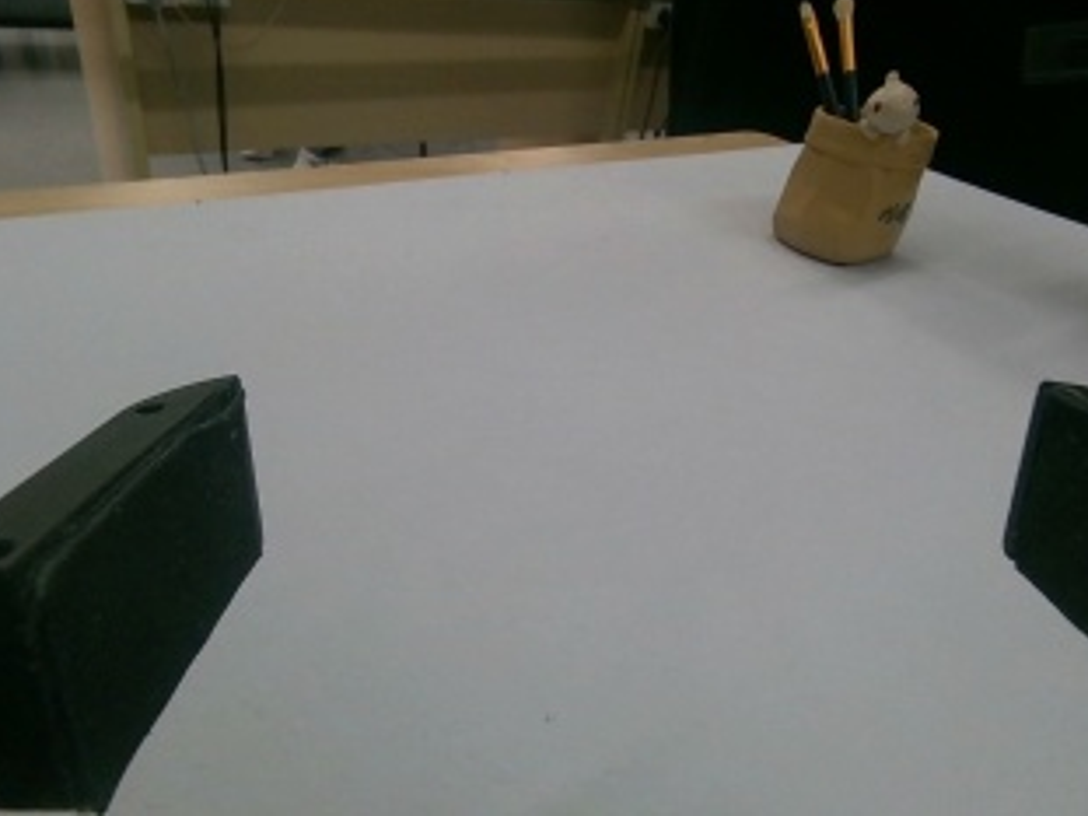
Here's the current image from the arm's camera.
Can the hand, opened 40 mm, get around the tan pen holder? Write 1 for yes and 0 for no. 0
